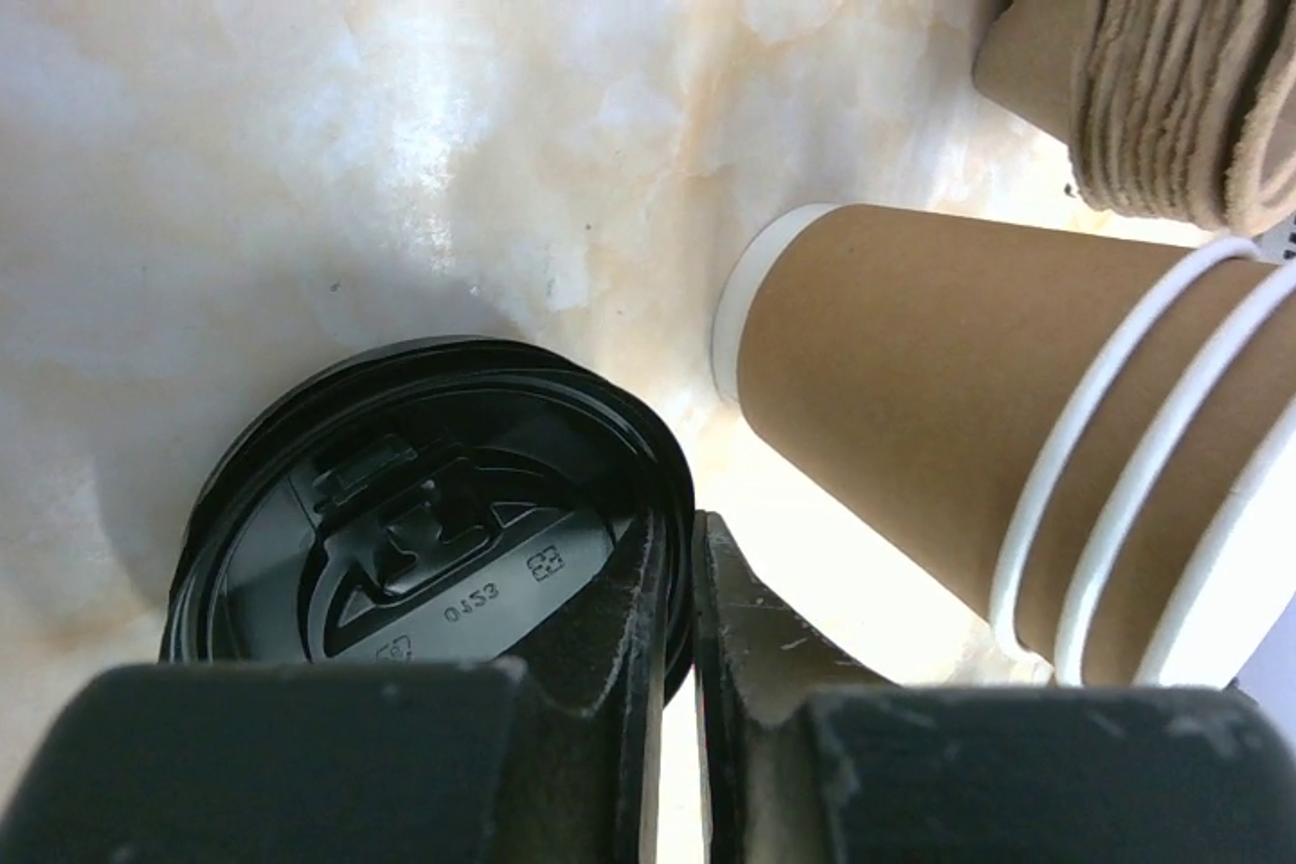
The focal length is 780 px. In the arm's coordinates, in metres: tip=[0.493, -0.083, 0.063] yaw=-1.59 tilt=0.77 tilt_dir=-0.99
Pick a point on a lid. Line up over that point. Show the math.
Lid: at (420, 504)
Where the gripper would land: (564, 452)
Gap right in the picture ≈ -0.041 m
Gap up in the picture ≈ 0.013 m (measured parallel to the ground, though from here the point appears below the landing spot)
Picture right, in the arm's axes = (cos(yaw), sin(yaw)) = (cos(-1.59), sin(-1.59)) = (-0.019, -1.000)
Picture up, in the arm's axes = (-sin(yaw), cos(yaw)) = (1.000, -0.019)
Move = gap right · picture right + gap up · picture up = -0.041 · (-0.019, -1.000) + 0.013 · (1.000, -0.019) = (0.014, 0.041) m
Target = tip + move = (0.493, -0.083) + (0.014, 0.041) = (0.507, -0.042) m
Length of the move = √(0.014² + 0.041²) = 0.043 m
Lined up already (within 0.02 m)? 0.043 ≥ 0.02, so no
